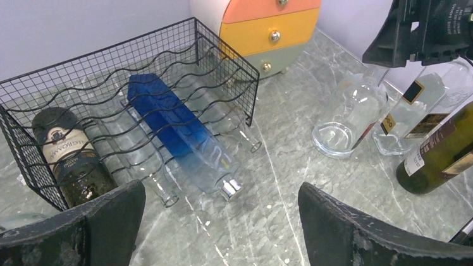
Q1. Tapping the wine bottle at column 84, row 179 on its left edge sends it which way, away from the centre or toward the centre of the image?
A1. Toward the centre.

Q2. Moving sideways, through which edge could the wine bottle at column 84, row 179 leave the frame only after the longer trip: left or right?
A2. Right.

